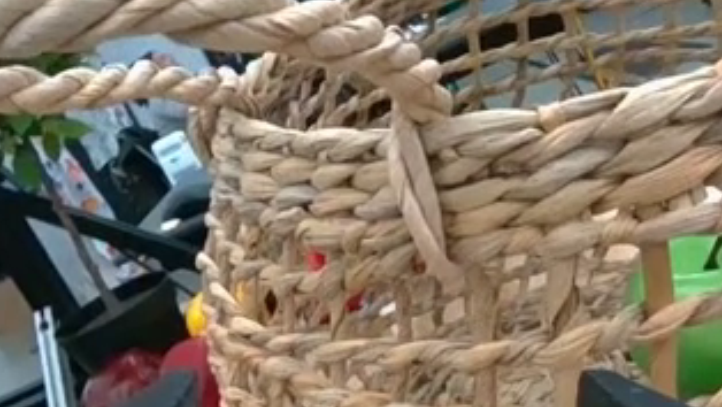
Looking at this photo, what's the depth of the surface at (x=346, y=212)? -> About 16.7 centimeters.
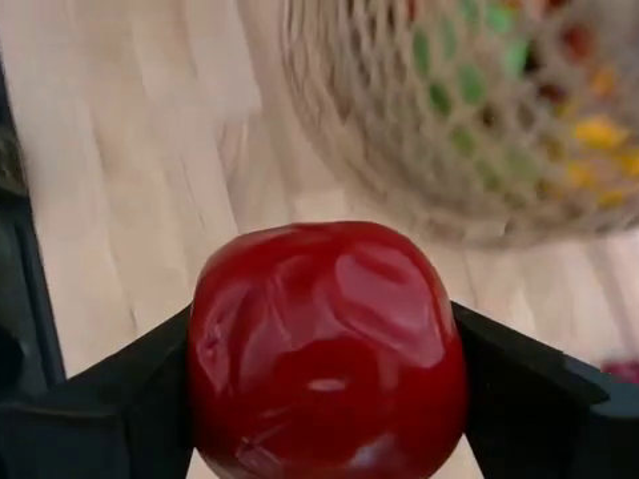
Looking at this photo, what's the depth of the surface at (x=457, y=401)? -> About 8.2 centimeters.
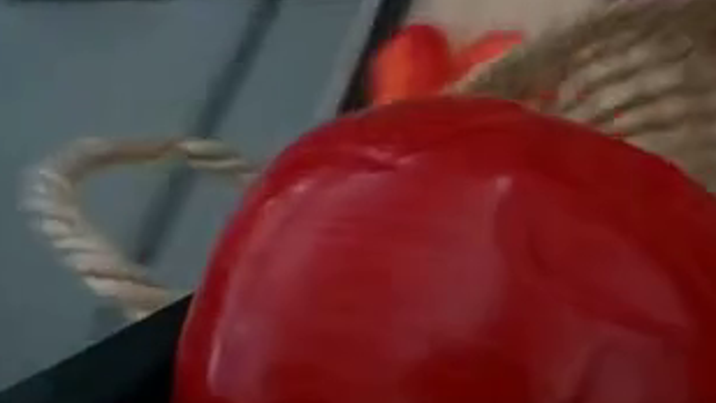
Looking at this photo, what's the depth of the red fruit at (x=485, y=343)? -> About 6.8 centimeters.
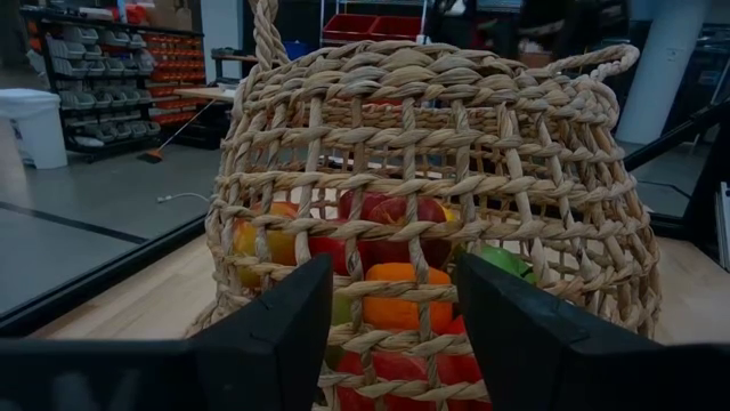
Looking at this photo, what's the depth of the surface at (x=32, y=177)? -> About 303.7 centimeters.
